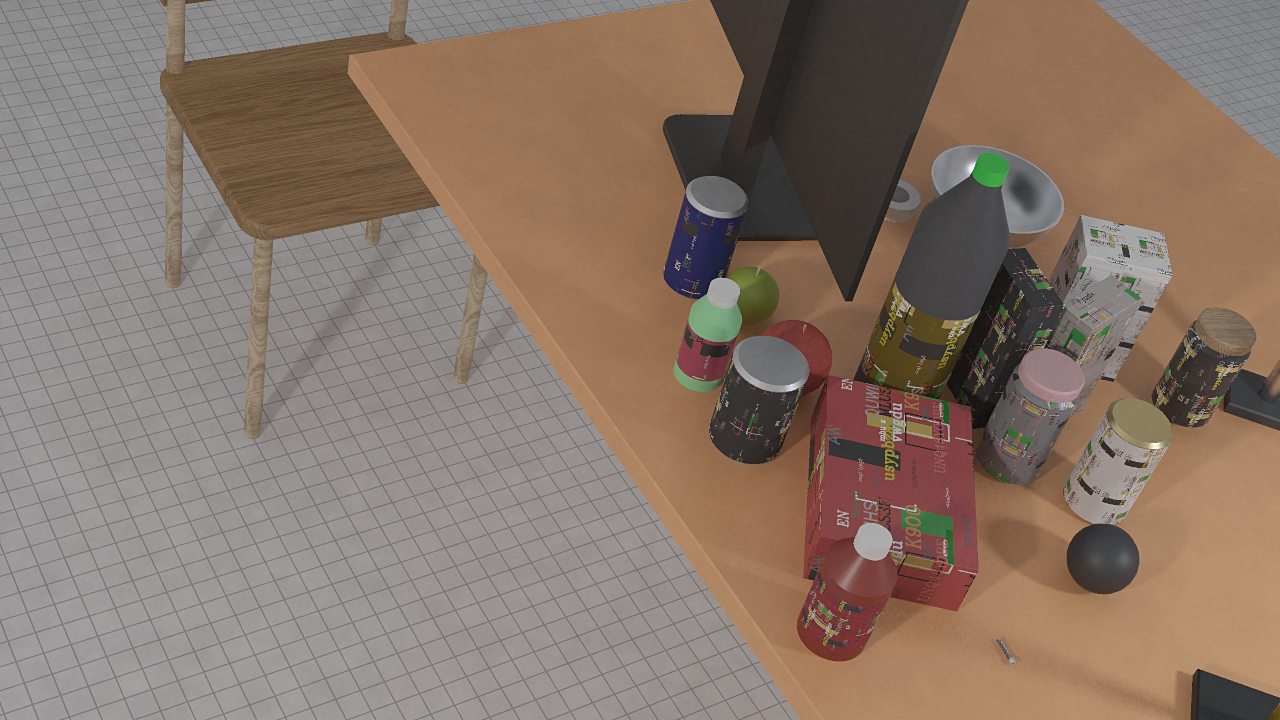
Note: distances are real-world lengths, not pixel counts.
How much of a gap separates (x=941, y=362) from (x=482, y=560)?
120.6 cm

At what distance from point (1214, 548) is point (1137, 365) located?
0.257 meters

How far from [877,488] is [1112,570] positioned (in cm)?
23.0

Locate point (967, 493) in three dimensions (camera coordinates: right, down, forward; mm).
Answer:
(306, 125, 1580)

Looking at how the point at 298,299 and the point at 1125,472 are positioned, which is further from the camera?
the point at 298,299

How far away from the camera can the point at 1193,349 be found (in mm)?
1743

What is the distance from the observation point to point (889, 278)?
188.4 centimetres

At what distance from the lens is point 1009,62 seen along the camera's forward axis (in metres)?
2.262

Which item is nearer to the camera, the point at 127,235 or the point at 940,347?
the point at 940,347

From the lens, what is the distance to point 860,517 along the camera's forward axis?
153.1 centimetres

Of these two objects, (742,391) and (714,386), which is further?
(714,386)

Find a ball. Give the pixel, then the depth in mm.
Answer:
(1102,558), 1563 mm

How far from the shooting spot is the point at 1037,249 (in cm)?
197.7

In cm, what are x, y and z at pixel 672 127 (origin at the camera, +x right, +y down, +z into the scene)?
(3.8, -27.3, 198.9)

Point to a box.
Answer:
[895,485]

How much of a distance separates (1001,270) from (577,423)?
1.368 m

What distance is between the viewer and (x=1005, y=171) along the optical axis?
5.005 ft

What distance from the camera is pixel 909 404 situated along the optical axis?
165.1 cm

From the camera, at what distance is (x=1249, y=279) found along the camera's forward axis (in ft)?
6.622
